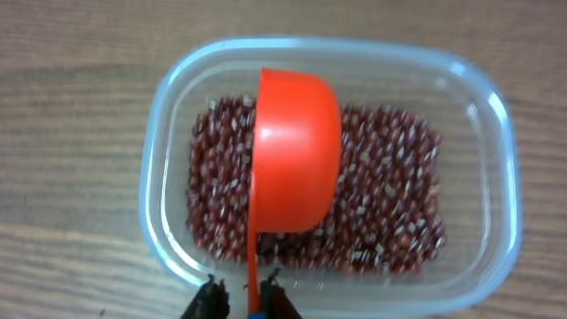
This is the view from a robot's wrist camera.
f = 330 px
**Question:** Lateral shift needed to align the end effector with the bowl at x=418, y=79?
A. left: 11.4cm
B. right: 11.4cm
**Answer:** B. right: 11.4cm

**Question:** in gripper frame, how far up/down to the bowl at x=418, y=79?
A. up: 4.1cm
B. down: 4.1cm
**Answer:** A. up: 4.1cm

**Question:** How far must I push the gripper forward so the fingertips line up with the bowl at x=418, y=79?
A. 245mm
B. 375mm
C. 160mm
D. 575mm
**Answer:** C. 160mm

